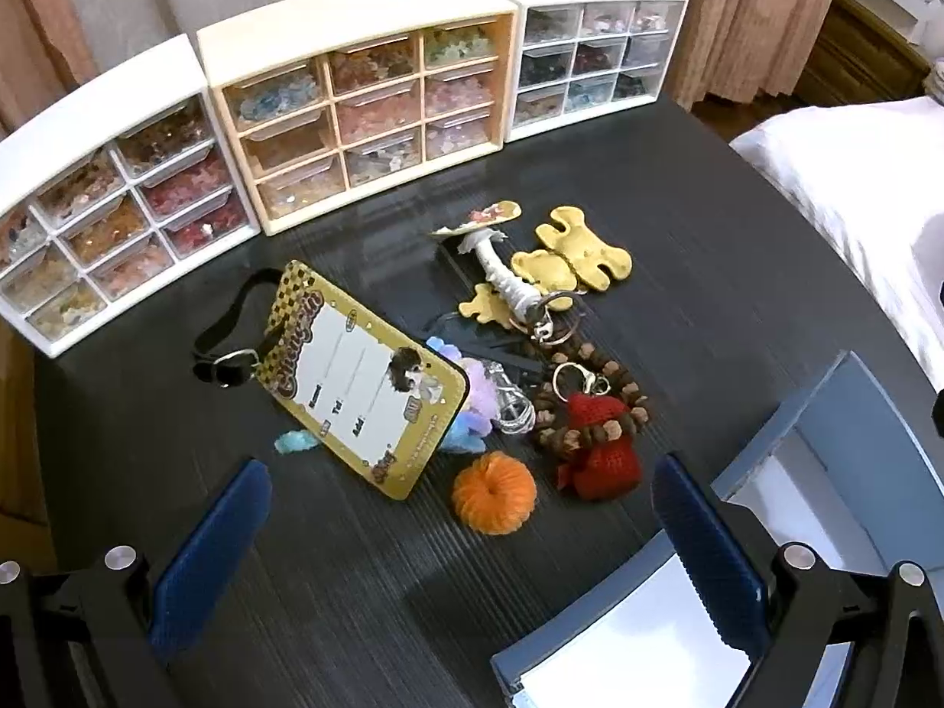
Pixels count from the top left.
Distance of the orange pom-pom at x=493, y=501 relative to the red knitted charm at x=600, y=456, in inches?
Close to 1.9 in.
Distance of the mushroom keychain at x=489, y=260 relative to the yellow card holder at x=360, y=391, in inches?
Close to 4.4 in.
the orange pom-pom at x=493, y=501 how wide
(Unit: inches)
Probably around 1.4 in.
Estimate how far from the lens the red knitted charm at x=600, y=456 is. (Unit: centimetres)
About 19.0 cm from the camera.
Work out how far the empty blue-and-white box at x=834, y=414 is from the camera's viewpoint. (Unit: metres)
It's roughly 0.193 m from the lens.
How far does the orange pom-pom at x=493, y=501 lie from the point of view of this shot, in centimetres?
The depth is 18.7 cm.
